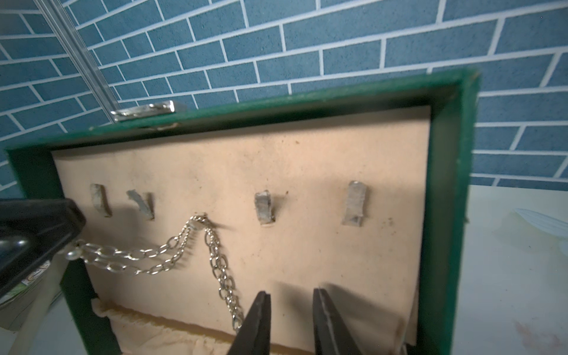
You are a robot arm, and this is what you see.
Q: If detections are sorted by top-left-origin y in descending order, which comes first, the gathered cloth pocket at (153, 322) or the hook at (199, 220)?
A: The gathered cloth pocket.
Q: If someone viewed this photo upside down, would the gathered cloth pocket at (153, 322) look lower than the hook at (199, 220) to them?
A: No.
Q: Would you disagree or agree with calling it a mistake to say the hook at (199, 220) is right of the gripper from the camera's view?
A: Agree.
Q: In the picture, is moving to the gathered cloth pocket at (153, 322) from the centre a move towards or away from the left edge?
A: Towards.
